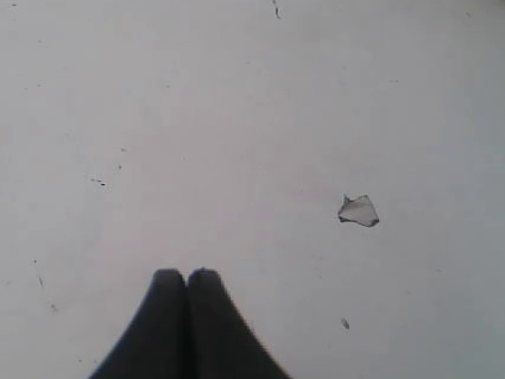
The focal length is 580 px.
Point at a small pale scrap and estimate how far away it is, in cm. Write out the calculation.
Location: (358, 209)
Edges: (339, 210), (374, 210)
Apparent size = 374 − 339 = 35 px
Real size ≈ 1.9 cm
Depth = focal length × real size ÷ apparent size = 580 × 1.9 ÷ 35 = 31.5 cm
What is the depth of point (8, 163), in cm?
33.9
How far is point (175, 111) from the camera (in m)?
0.375
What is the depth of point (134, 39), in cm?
43.7
